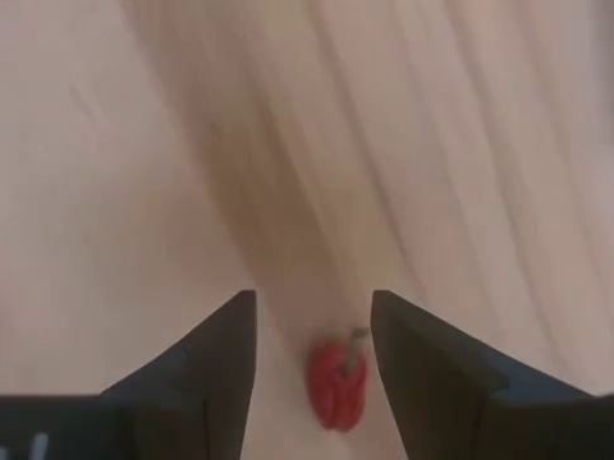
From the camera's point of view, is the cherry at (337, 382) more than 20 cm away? no
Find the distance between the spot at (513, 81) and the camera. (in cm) 14 cm
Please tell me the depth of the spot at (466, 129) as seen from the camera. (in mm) 138 mm
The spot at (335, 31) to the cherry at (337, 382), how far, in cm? 11 cm
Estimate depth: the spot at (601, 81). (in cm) 14 cm
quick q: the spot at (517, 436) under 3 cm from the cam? no
